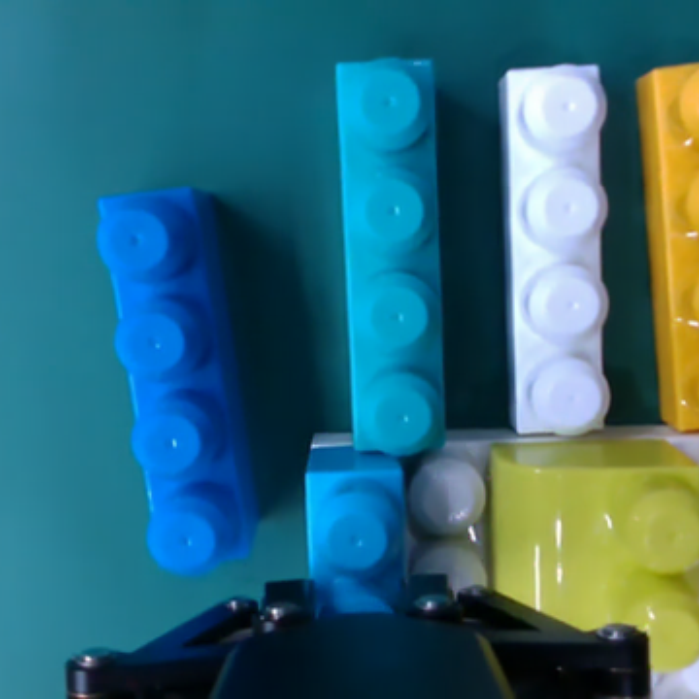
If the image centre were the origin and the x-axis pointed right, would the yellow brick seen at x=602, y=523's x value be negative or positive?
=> Positive.
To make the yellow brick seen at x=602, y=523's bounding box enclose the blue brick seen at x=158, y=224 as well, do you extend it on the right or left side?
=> Left.
